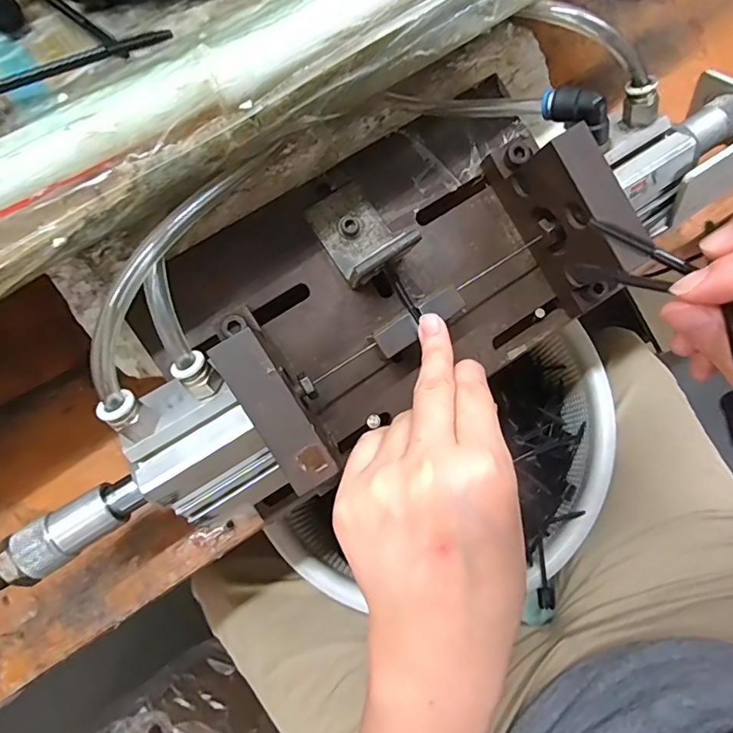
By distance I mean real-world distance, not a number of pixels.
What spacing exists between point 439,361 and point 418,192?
110 millimetres

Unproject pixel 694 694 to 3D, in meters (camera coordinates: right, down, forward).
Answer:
(0.201, 0.199, 0.294)

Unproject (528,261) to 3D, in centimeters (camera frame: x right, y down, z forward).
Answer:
(9.7, -6.2, 28.5)

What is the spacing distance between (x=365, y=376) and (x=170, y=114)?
154 mm

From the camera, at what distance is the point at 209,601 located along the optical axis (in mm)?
479

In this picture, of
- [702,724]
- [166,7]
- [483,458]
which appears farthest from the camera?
[702,724]

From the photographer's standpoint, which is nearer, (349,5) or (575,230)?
(349,5)

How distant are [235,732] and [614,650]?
15.29 inches

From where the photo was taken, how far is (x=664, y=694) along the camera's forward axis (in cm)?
29.4

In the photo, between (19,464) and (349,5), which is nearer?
(349,5)

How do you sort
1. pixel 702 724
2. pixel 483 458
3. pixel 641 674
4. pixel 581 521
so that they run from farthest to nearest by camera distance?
pixel 581 521 → pixel 641 674 → pixel 702 724 → pixel 483 458

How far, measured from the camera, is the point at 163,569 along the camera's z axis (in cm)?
29.3

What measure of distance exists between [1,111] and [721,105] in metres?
0.342

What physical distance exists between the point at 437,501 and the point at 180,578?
0.191 meters

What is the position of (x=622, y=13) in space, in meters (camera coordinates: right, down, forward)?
(0.193, -0.266, 0.352)

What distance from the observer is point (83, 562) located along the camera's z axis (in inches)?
11.55

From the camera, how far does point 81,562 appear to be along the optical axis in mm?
293

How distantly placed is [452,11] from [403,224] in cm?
10.4

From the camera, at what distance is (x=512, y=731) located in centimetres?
35.3

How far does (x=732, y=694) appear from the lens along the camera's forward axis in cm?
29.3

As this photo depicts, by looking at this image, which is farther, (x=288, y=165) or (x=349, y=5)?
(x=288, y=165)

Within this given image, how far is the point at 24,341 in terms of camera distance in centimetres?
32.3

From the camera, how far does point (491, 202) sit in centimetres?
28.2
